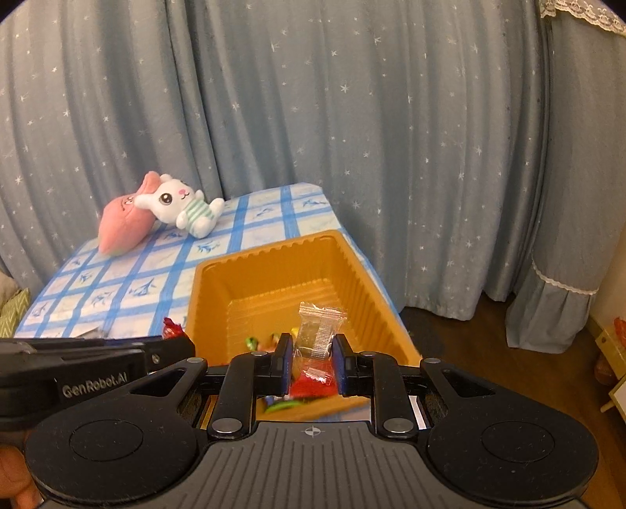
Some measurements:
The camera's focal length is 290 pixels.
| farther from lens, point (165, 101) or point (410, 132) | point (410, 132) |
| deeper object, point (103, 148) vs point (356, 323) | point (103, 148) |
| the grey-blue curtain at pixel (352, 118) distance from viewpoint | 0.752 meters |
| point (342, 204) camera range | 0.921 meters |
